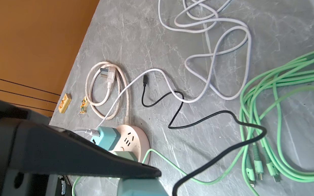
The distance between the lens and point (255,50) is 26 cm.
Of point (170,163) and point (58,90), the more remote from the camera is point (58,90).
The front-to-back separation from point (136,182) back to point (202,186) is 17 cm.
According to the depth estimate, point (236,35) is 28 cm from the camera.
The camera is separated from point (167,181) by 29 cm.
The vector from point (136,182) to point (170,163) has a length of 22 cm.
